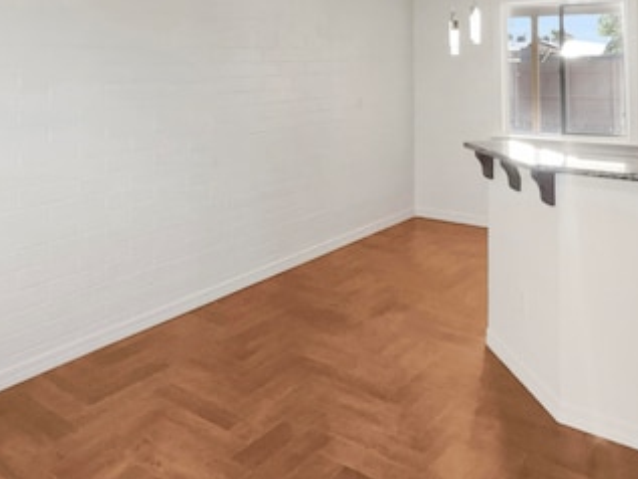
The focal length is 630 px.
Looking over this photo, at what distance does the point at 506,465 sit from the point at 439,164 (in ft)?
14.5

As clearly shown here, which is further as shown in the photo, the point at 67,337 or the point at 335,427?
the point at 67,337

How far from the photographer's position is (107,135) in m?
3.58

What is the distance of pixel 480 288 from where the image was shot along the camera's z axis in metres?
4.79

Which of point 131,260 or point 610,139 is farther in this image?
point 610,139

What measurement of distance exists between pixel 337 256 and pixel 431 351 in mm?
1935

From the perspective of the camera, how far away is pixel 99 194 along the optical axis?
359 cm

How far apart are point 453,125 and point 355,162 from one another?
131 cm

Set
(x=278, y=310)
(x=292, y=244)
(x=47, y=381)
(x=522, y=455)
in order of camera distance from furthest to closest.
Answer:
(x=292, y=244), (x=278, y=310), (x=47, y=381), (x=522, y=455)

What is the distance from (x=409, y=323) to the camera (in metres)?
4.16

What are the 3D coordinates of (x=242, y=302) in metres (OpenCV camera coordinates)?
(-0.55, 0.44, 4.49)

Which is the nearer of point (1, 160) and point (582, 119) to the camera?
point (1, 160)

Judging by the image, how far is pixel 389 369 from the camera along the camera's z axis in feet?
11.6

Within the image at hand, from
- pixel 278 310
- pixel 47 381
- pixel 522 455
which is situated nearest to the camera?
pixel 522 455

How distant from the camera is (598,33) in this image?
235 inches

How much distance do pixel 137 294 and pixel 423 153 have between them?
3.90 meters

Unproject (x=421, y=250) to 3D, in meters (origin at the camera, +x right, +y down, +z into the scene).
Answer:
(0.88, 0.08, 5.74)

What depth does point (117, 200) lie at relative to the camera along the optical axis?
370 cm

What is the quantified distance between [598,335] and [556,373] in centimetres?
28

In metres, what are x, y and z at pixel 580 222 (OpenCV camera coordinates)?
(1.12, -0.09, 2.91)

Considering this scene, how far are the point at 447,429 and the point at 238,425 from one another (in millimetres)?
938

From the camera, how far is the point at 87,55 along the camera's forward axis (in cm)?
339

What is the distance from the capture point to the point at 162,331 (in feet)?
13.1
